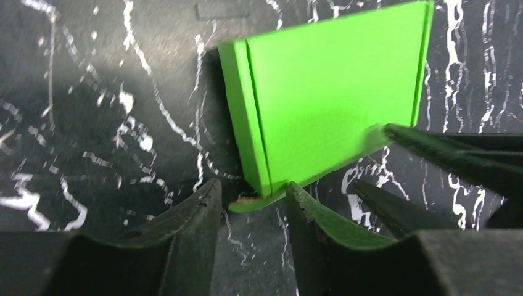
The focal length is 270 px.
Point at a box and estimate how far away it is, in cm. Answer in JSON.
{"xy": [324, 77], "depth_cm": 13.8}
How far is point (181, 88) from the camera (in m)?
0.14
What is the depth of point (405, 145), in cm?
14.6
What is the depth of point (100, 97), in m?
0.12
